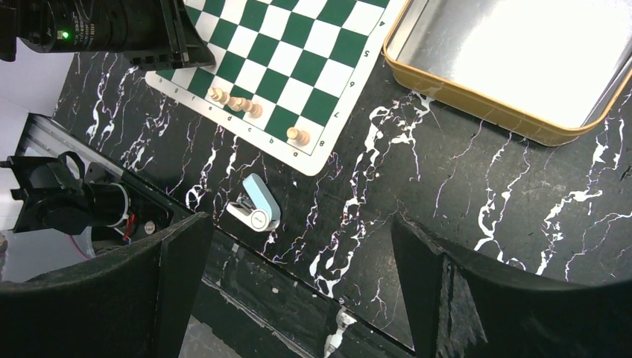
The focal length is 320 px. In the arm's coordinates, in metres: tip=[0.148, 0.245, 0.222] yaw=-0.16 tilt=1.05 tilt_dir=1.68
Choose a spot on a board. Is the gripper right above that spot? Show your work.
Board: pixel (295, 48)
Where the gripper would land: (390, 220)
Gap right in the picture ≈ -0.106 m
Gap up in the picture ≈ 0.212 m
Picture right, in the arm's axes = (cos(yaw), sin(yaw)) = (cos(-0.16), sin(-0.16)) = (0.987, -0.159)
Picture up, in the arm's axes = (-sin(yaw), cos(yaw)) = (0.159, 0.987)
Move = gap right × picture right + gap up × picture up = -0.106 × (0.987, -0.159) + 0.212 × (0.159, 0.987) = (-0.071, 0.226) m
Goal = tip + move = (0.148, 0.245) + (-0.071, 0.226) = (0.077, 0.471) m
Distance to move = √((-0.071)² + 0.226²) = 0.237 m
Lined up (within 0.02 m)? 0.237 ≥ 0.02, so no
